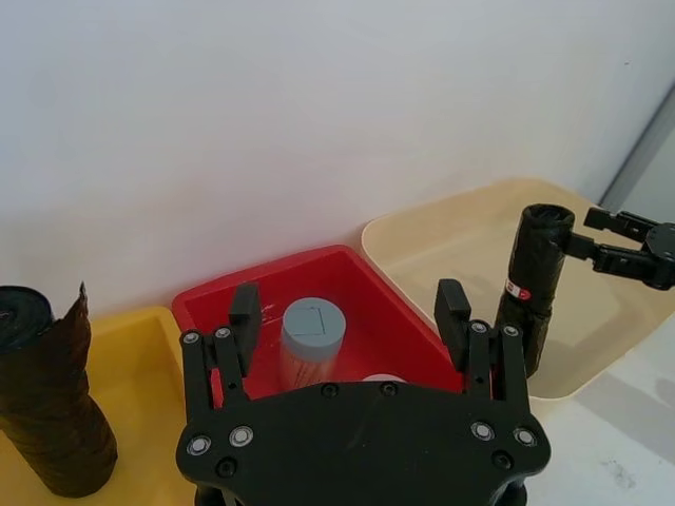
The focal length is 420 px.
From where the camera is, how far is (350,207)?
425 mm

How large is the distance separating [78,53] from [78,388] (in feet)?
0.606

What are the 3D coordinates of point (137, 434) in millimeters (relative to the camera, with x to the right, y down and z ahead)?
(-156, 138, 320)

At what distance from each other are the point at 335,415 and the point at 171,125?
242 millimetres

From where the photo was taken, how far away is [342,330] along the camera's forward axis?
12.70 inches

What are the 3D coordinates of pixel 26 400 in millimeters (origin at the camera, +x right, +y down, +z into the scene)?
(-152, 70, 201)

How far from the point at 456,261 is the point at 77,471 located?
1.451ft

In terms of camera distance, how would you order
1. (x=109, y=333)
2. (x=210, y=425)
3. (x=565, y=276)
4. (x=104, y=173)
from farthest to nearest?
(x=565, y=276), (x=109, y=333), (x=104, y=173), (x=210, y=425)

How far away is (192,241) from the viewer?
341 mm

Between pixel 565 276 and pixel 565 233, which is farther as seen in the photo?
pixel 565 276

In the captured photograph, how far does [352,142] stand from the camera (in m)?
0.375

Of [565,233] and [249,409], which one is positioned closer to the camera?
[249,409]

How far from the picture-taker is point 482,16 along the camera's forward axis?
0.371 meters

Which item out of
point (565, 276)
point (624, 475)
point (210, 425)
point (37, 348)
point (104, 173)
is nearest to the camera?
point (210, 425)

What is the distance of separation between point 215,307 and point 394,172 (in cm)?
22.2

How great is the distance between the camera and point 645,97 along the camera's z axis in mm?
666

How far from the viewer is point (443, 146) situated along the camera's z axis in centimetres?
45.1

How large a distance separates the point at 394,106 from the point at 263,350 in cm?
25.7

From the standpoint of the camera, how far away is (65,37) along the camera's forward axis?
0.219 m

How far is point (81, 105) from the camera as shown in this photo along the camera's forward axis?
0.241m

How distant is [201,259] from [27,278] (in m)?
0.122

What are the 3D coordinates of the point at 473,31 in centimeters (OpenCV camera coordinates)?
(12.3, -20.7, 37.6)

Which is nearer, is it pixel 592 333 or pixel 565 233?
pixel 565 233
